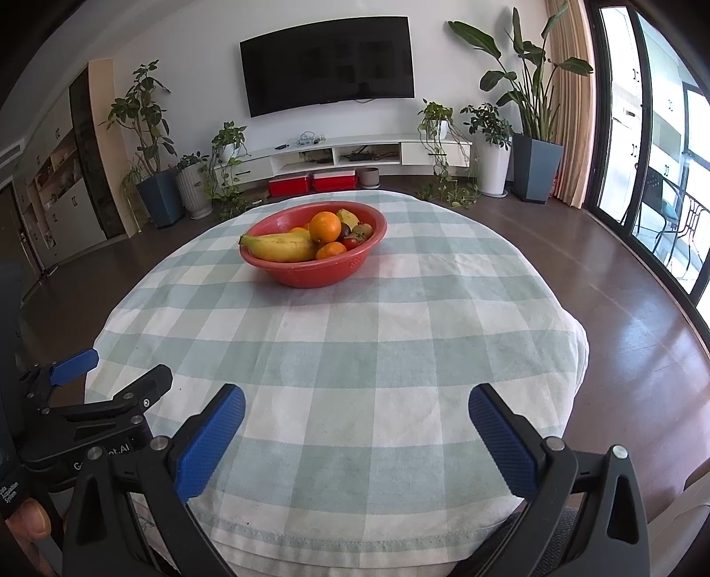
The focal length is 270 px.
### How far away does pixel <463, 269> sit from the point where this was shot, in inches?
13.4

### What distance is pixel <387, 172> from the camera at, in inches?
84.6

### please estimate depth for pixel <583, 255>
Use inches.
47.5

### What is the distance between the camera and pixel <577, 263>, in inches?
45.4

### Need depth of pixel <298, 497> from the camera. Use inches.
6.1

### Pixel <577, 263> from pixel <387, 172>, distance, in inches?
66.3

### So how far away from us is pixel <523, 189> in this picture, in inches?
68.3

